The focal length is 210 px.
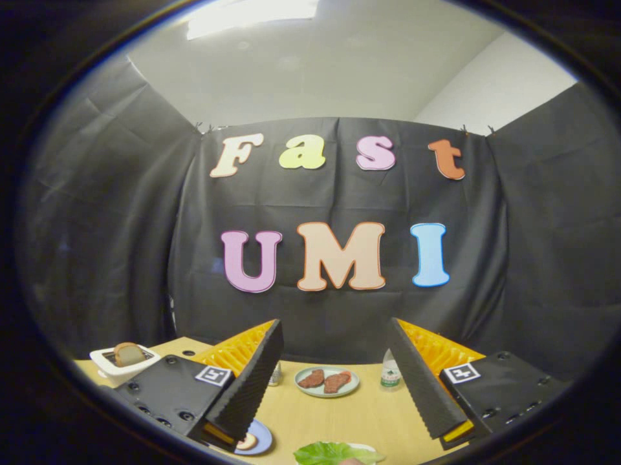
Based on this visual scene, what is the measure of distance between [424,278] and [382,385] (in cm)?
51.4

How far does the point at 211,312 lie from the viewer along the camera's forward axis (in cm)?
87.5

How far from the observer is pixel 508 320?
0.542 metres

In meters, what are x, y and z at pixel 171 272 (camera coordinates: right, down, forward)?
(-0.749, 0.229, 0.929)

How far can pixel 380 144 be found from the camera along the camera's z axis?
37.63 inches

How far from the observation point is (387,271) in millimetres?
798

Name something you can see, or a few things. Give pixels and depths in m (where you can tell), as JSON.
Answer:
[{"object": "wooden table", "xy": [368, 416]}, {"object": "white toaster", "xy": [122, 374]}, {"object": "small bottle", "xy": [391, 374], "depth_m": 0.410}, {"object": "blue plate", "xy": [265, 433]}, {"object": "pale green plate", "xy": [327, 381], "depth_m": 0.502}, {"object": "small jar", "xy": [275, 374]}]

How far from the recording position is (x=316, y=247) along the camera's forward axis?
86.0cm

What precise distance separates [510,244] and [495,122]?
3.324ft

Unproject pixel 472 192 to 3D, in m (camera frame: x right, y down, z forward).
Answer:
(0.776, -0.237, 0.797)

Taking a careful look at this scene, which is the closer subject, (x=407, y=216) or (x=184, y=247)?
(x=407, y=216)

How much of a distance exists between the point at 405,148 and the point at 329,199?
51.1 cm

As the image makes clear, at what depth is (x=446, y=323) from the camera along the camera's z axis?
0.670m

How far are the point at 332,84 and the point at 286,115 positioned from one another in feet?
2.502

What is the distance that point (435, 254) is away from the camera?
765 millimetres

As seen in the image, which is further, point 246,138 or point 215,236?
point 246,138

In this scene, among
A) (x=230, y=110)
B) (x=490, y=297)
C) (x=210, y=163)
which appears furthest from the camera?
(x=230, y=110)

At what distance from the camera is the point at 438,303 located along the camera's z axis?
707 millimetres
